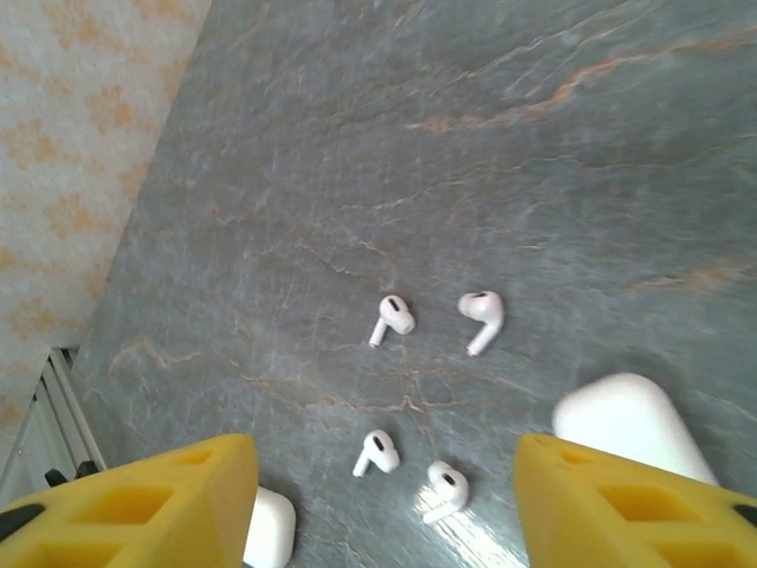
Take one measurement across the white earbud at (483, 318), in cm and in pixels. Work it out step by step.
Real size: about 2.5 cm
Opposite edges: (478, 292), (488, 342)
Size in pixels = sqrt((488 - 478)^2 + (342 - 292)^2) = 51 px
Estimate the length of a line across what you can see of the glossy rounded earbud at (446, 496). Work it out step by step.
Real size: about 2.5 cm
Opposite edges: (445, 516), (449, 465)
Size in pixels = sqrt((449 - 445)^2 + (516 - 465)^2) = 51 px
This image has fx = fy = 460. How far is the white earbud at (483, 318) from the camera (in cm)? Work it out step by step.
Distance from the camera = focal length * real size / size in pixels = 460 * 2.5 / 51 = 22.5 cm
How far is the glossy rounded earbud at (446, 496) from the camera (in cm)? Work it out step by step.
Distance from the camera = focal length * real size / size in pixels = 460 * 2.5 / 51 = 22.5 cm
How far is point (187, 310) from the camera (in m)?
0.42
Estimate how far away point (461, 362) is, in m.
0.24
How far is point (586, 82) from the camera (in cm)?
22.3
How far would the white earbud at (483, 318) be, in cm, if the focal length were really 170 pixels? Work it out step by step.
Distance from the camera = focal length * real size / size in pixels = 170 * 2.5 / 51 = 8.3 cm
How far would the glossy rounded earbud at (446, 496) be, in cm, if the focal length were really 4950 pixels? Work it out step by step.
Distance from the camera = focal length * real size / size in pixels = 4950 * 2.5 / 51 = 242.6 cm
